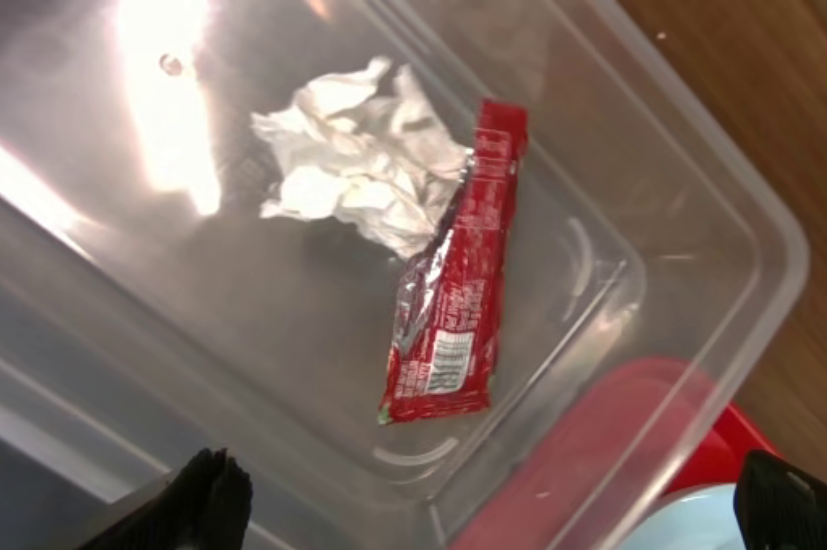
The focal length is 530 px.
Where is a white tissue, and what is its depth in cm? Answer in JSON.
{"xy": [371, 159], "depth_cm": 19.2}
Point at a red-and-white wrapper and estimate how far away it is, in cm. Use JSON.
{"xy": [450, 283], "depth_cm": 21.2}
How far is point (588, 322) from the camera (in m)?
0.264
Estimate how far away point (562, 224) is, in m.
0.258
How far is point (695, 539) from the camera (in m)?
0.292
